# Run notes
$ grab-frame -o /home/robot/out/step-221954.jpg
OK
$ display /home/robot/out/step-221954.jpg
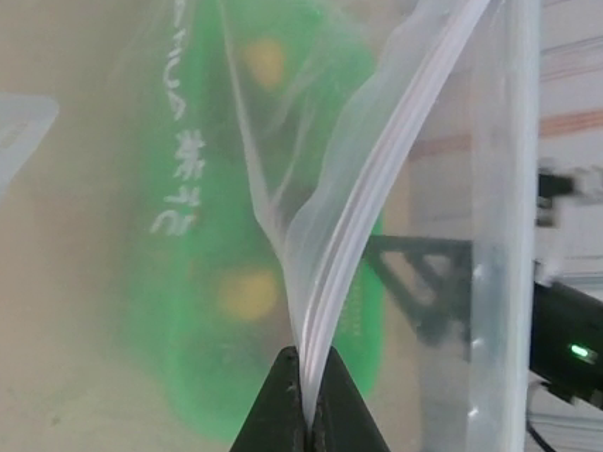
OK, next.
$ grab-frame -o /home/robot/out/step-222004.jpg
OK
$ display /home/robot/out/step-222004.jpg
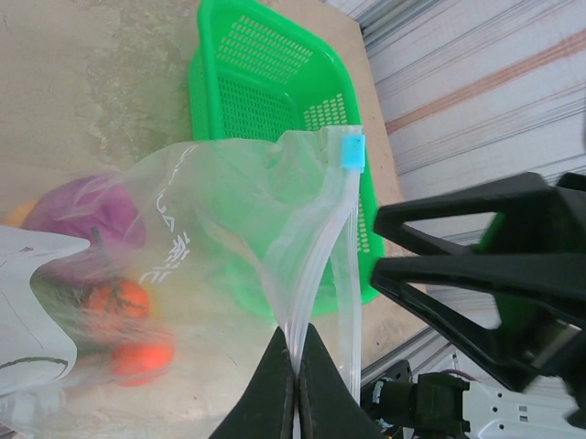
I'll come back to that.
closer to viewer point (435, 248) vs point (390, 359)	point (435, 248)
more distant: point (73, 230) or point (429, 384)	point (429, 384)
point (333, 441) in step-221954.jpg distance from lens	7 cm
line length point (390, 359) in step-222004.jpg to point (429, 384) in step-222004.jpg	13 cm
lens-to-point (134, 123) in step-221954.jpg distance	41 cm
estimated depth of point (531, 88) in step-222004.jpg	67 cm
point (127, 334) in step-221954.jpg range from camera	40 cm
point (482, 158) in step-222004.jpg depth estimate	73 cm
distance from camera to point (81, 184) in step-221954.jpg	37 cm
